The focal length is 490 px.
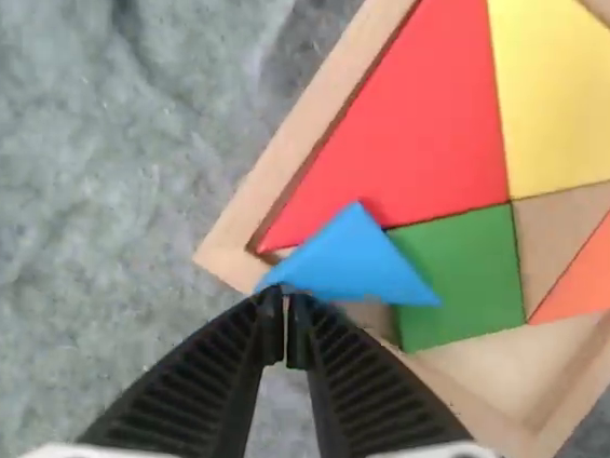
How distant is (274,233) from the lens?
0.126 meters

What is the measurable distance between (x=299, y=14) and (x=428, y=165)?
0.169 feet

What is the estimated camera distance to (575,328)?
143mm

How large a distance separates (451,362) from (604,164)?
69 mm

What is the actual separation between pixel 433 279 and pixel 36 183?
107mm

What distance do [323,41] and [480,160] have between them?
0.052 m

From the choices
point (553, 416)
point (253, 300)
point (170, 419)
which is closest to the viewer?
point (170, 419)

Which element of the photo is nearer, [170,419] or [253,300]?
[170,419]

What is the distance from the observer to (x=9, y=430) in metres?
0.140

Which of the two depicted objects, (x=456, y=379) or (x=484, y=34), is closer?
(x=484, y=34)

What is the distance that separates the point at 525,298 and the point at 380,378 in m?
0.060

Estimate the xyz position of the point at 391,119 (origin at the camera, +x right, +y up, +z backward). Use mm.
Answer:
(22, 28, -123)

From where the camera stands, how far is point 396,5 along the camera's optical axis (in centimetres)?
11.9

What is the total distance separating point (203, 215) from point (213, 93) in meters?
0.032

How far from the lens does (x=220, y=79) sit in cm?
12.8

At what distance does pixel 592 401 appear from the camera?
0.461 feet

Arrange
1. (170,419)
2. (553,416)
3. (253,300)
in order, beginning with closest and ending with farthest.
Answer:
(170,419)
(253,300)
(553,416)

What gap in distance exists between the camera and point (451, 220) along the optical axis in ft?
0.414

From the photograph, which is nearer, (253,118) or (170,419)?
(170,419)

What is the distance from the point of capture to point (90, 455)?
7.3cm

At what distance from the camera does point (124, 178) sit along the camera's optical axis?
13.1 centimetres

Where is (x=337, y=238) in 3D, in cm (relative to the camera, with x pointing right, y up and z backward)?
(0.8, -0.2, -12.2)

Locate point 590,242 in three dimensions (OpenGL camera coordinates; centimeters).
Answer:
(7.8, -0.4, -13.1)
